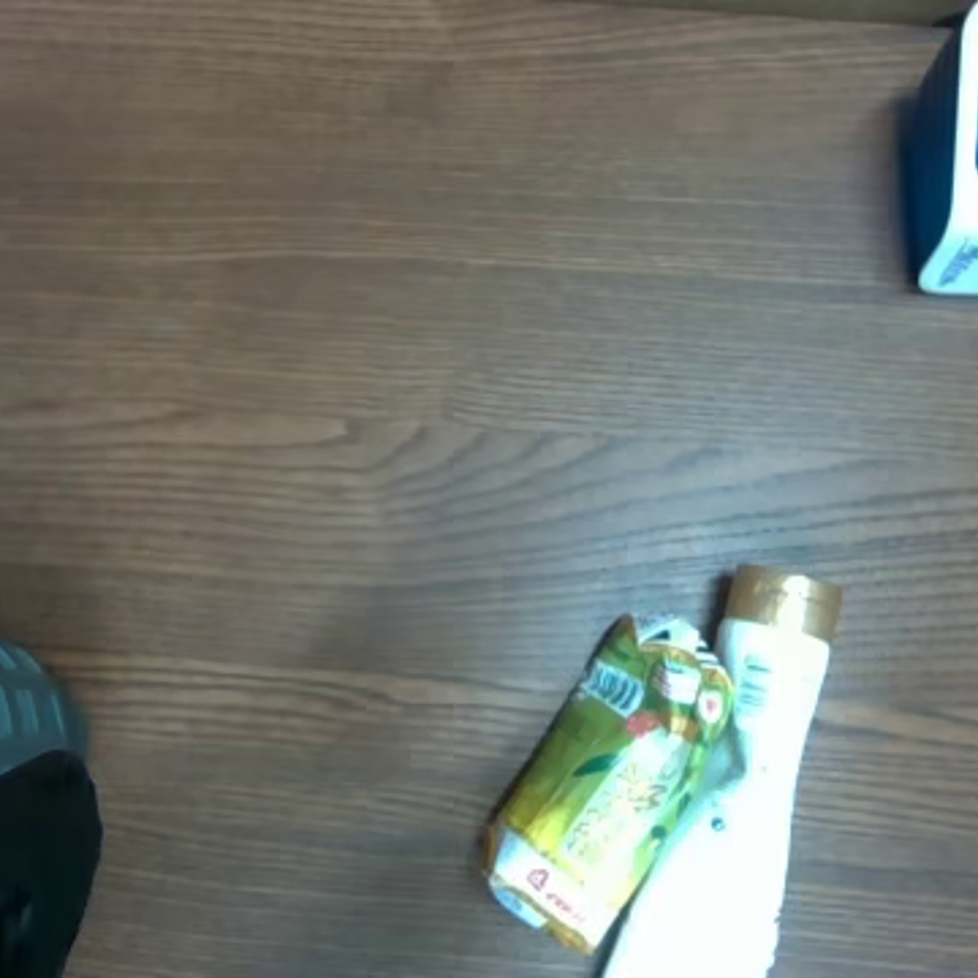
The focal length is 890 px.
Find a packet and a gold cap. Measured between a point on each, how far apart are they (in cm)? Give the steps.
Packet: pixel (590, 813), depth ~ 36.0 cm
Gold cap: pixel (778, 599), depth ~ 37.7 cm
Gap across the image ~ 11.8 cm
Depth gap = 37.7 - 36.0 = 1.7 cm
Straight-line distance = sqrt(gap across the image**2 + depth gap**2) = sqrt(11.8**2 + 1.7**2) = 11.9 cm
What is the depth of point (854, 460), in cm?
44.0
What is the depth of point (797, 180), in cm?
47.2
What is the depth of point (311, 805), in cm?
40.2
